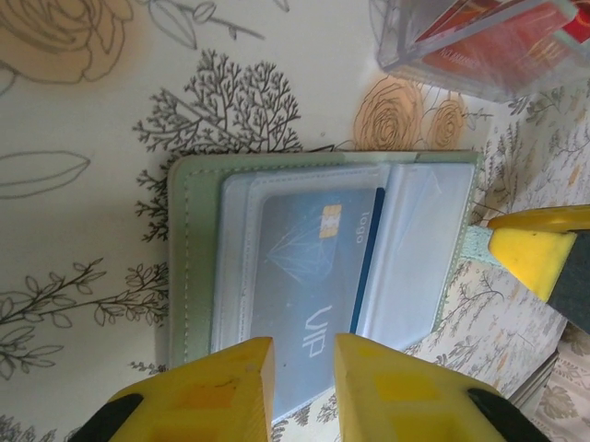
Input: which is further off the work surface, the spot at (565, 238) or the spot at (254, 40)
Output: It's the spot at (565, 238).
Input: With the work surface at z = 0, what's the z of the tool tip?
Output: I'd estimate 3.0 cm.
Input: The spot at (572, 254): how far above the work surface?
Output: It's 5.4 cm up.
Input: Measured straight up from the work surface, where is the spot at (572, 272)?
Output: Its height is 5.6 cm.
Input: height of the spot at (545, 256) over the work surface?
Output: Its height is 4.4 cm.
